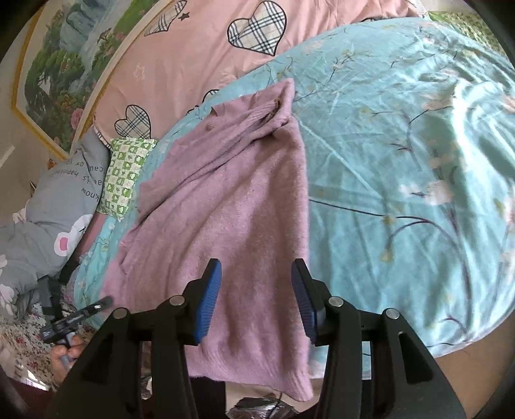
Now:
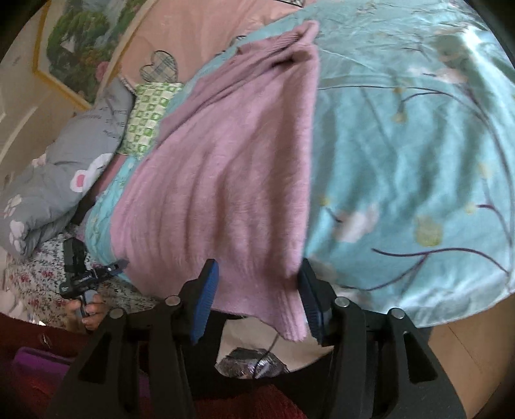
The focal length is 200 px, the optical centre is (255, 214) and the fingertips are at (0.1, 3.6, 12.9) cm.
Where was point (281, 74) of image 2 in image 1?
[265, 161]
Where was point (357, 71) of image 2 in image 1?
[348, 184]
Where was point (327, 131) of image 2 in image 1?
[324, 263]
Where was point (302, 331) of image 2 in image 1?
[309, 392]
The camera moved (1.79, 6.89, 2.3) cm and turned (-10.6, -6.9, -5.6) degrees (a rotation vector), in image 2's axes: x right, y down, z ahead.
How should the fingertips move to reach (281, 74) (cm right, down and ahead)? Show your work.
Match in image 1: (265, 161)
Lens distortion: too large to triangulate
Depth by eye ≈ 20.8 cm
Right of the camera ≈ 3.4 cm
Down from the camera ≈ -17.9 cm
Offset = (right, down, depth) - fingertips = (3.4, -17.9, 20.8) - (0.1, 3.6, 12.9) = (3.3, -21.5, 7.9) cm
Between the fingers? no
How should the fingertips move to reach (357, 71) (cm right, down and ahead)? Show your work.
Match in image 1: (348, 184)
Lens distortion: too large to triangulate
Depth by eye ≈ 11.2 cm
Right of the camera ≈ 8.1 cm
Down from the camera ≈ -11.3 cm
Offset = (right, down, depth) - fingertips = (8.1, -11.3, 11.2) - (0.1, 3.6, 12.9) = (8.0, -14.9, -1.7) cm
Between the fingers? no
